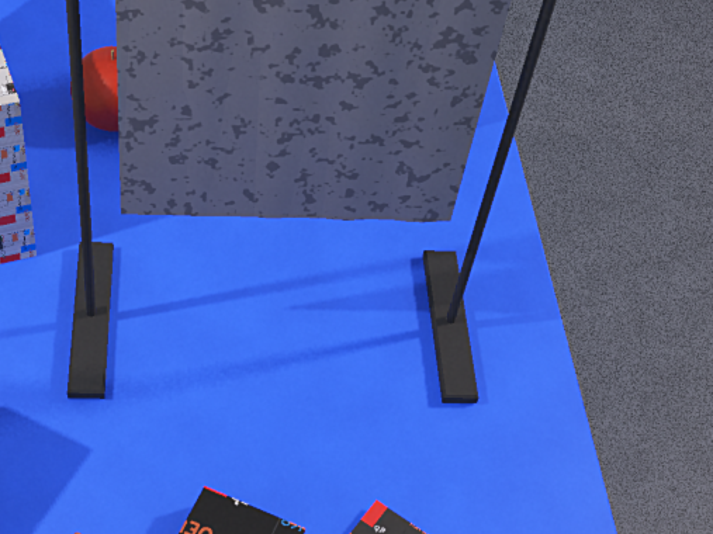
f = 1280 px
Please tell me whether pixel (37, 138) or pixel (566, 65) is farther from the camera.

pixel (566, 65)

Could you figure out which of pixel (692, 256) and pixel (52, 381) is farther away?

pixel (692, 256)

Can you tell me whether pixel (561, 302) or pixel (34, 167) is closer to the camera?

pixel (34, 167)

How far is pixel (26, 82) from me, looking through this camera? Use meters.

~1.3 m

